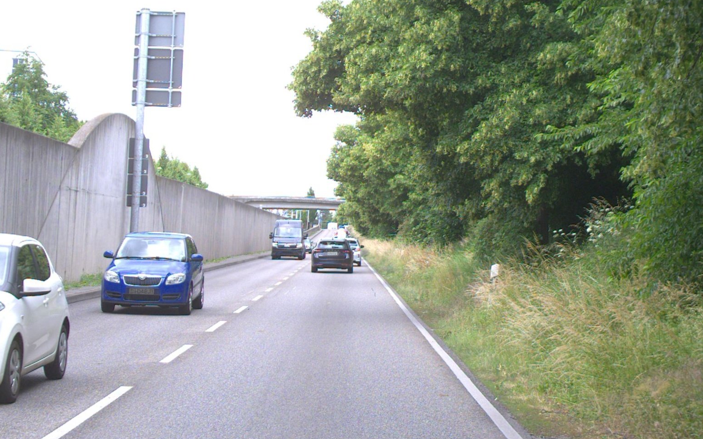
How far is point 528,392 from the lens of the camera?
16186mm

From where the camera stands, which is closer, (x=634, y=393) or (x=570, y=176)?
(x=634, y=393)

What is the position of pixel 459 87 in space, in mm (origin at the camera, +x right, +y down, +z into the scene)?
(1969, -2396, 28665)

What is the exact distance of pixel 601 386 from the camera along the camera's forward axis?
14.4 m

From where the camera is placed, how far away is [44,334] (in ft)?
46.7

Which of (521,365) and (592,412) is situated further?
(521,365)

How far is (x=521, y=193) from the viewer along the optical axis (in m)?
28.2

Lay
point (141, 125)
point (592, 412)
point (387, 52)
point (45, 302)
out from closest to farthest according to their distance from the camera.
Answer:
point (592, 412) < point (45, 302) < point (387, 52) < point (141, 125)

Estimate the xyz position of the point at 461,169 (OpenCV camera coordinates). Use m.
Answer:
(2.26, -1.02, 32.21)

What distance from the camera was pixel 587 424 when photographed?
13.2 metres

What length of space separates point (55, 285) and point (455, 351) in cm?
895

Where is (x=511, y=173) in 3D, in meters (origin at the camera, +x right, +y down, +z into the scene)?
(2.93, -0.84, 28.71)

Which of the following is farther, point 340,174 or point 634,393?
point 340,174

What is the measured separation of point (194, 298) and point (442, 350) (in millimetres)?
7533

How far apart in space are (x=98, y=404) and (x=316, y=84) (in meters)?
17.3

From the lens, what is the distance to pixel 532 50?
29.1 metres

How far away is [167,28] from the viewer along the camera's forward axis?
46.8m

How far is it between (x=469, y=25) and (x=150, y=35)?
1988 cm

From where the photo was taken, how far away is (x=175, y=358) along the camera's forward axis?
1984 centimetres

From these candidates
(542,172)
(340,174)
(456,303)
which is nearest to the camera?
(542,172)

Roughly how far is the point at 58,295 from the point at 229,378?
3054 millimetres

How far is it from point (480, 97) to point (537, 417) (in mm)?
15657

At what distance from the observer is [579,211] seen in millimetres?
34376
